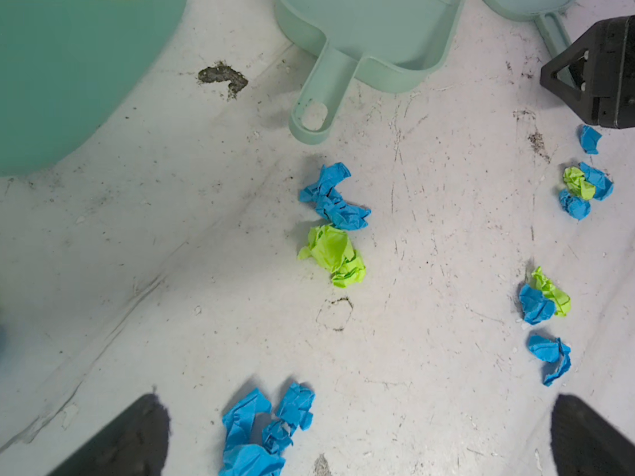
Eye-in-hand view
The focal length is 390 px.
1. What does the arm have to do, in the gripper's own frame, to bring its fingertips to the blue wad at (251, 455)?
left: 0.057 m / down: 0.117 m / forward: 0.065 m
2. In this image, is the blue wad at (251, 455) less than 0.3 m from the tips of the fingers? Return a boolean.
true
